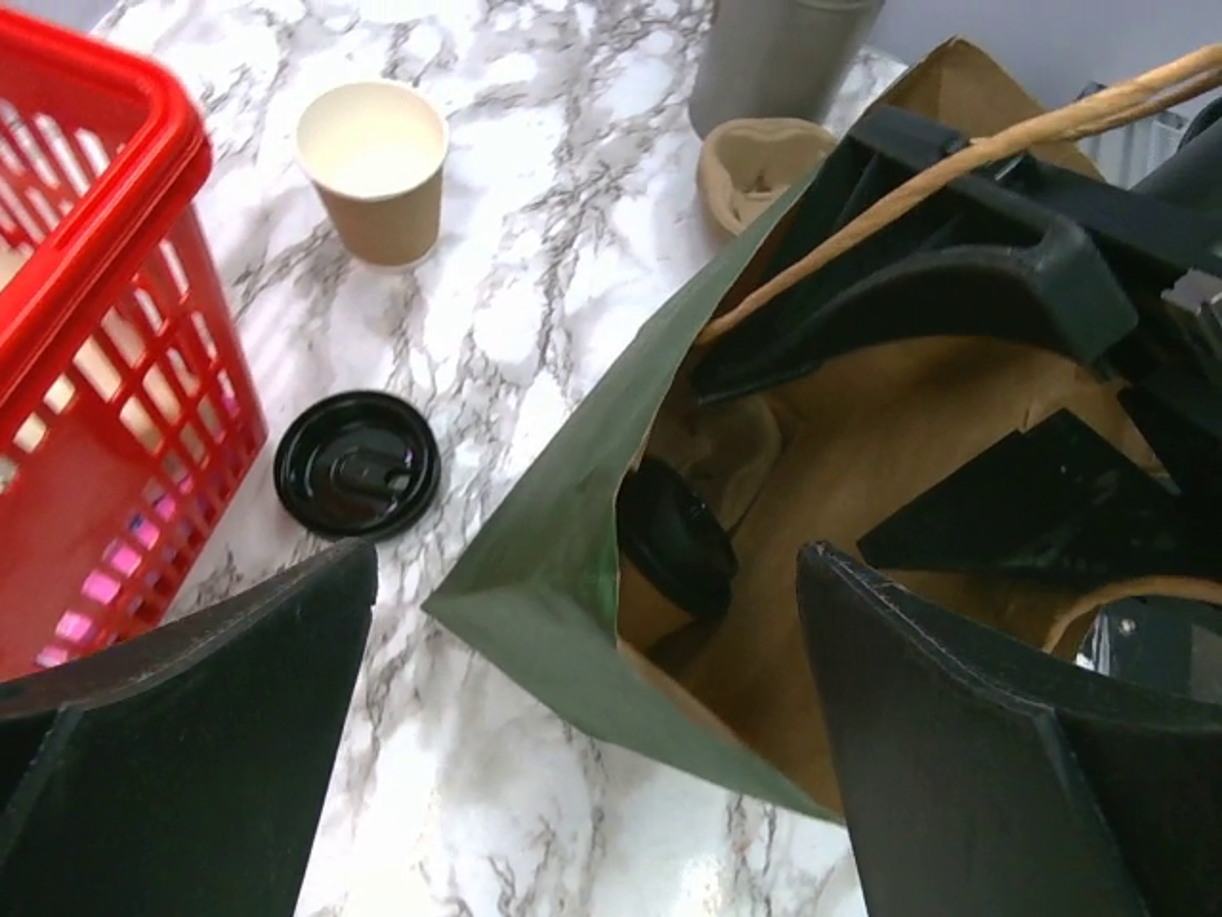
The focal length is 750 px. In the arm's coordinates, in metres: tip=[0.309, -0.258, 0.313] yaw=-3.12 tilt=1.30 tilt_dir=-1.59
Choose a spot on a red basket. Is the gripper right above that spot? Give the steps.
Red basket: pixel (134, 430)
Going straight down, the gripper lands at: (544, 719)
Offset right in the image ~ -0.171 m
Offset up in the image ~ 0.093 m
Image right, in the arm's axes = (cos(yaw), sin(yaw)) = (cos(-3.12), sin(-3.12)) = (-1.000, -0.022)
Image up, in the arm's axes = (-sin(yaw), cos(yaw)) = (0.022, -1.000)
Move = offset right * image right + offset up * image up = -0.171 * (-1.000, -0.022) + 0.093 * (0.022, -1.000) = (0.173, -0.089) m
New position = tip + move = (0.309, -0.258) + (0.173, -0.089) = (0.482, -0.347) m
Distance to move = sqrt(0.173**2 + (-0.089)**2) = 0.195 m
Lined up (within 0.02 m)? 0.195 >= 0.02, so no
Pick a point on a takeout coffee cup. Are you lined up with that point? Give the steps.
Takeout coffee cup: pixel (371, 134)
Going straight down, the gripper lands at: (544, 719)
Offset right in the image ~ -0.116 m
Offset up in the image ~ 0.319 m
Image right, in the arm's axes = (cos(yaw), sin(yaw)) = (cos(-3.12), sin(-3.12)) = (-1.000, -0.022)
Image up, in the arm's axes = (-sin(yaw), cos(yaw)) = (0.022, -1.000)
Move = offset right * image right + offset up * image up = -0.116 * (-1.000, -0.022) + 0.319 * (0.022, -1.000) = (0.123, -0.316) m
New position = tip + move = (0.309, -0.258) + (0.123, -0.316) = (0.432, -0.574) m
Distance to move = sqrt(0.123**2 + (-0.316)**2) = 0.339 m
Lined up (within 0.02 m)? 0.339 >= 0.02, so no
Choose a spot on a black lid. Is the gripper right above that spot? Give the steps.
Black lid: pixel (358, 459)
Going straight down, the gripper lands at: (544, 719)
Offset right in the image ~ -0.113 m
Offset up in the image ~ 0.140 m
Image right, in the arm's axes = (cos(yaw), sin(yaw)) = (cos(-3.12), sin(-3.12)) = (-1.000, -0.022)
Image up, in the arm's axes = (-sin(yaw), cos(yaw)) = (0.022, -1.000)
Move = offset right * image right + offset up * image up = -0.113 * (-1.000, -0.022) + 0.140 * (0.022, -1.000) = (0.116, -0.138) m
New position = tip + move = (0.309, -0.258) + (0.116, -0.138) = (0.425, -0.396) m
Distance to move = sqrt(0.116**2 + (-0.138)**2) = 0.180 m
Lined up (within 0.02 m)? 0.180 >= 0.02, so no
